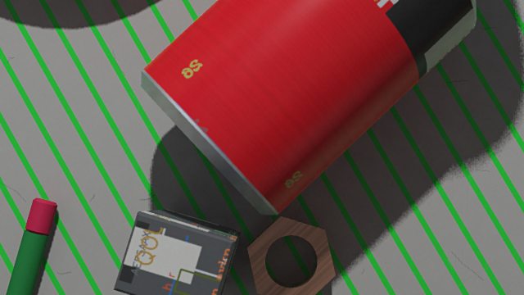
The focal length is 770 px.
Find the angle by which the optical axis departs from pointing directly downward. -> 4°.
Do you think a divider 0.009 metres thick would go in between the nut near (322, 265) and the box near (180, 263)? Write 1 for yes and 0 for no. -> 0
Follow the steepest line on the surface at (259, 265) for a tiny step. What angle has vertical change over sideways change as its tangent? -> 0°.
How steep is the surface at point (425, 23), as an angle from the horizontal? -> 40°.
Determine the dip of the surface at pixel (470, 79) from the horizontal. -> 0°.
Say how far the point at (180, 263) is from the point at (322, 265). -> 0.080 metres.
